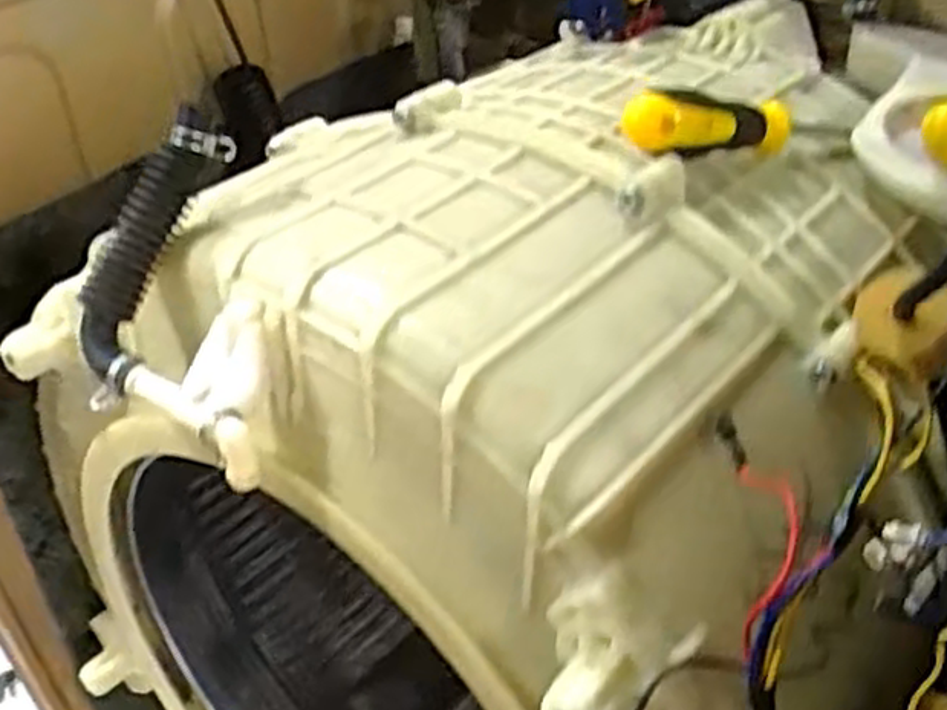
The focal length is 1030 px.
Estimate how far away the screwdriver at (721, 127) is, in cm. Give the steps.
Opposite edges: (618, 121), (851, 133)
Real span parallel to the image plane ≈ 12.0 cm
Span in pixels = √((851 − 618)² + (133 − 121)²) = 233 px
Distance from the camera = focal length × real span ÷ span in pixels = 1030 × 12.0 ÷ 233 = 53.0 cm
